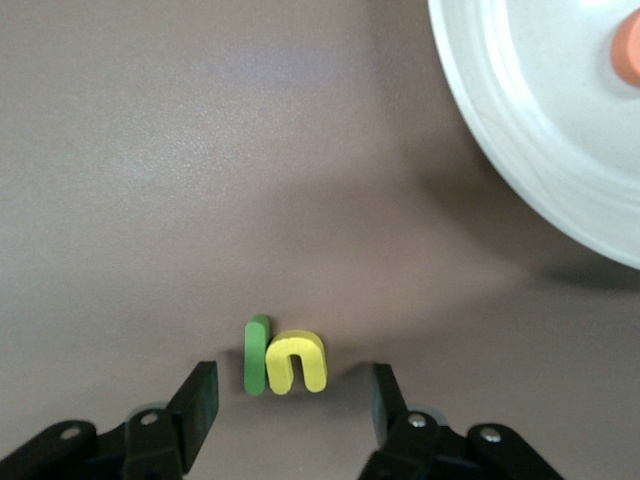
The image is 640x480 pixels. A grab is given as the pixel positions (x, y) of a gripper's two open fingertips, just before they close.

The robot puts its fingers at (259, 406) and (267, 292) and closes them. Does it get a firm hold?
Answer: Yes

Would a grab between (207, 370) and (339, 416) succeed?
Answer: No

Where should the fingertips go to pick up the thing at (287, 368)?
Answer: [[219, 330], [354, 378]]

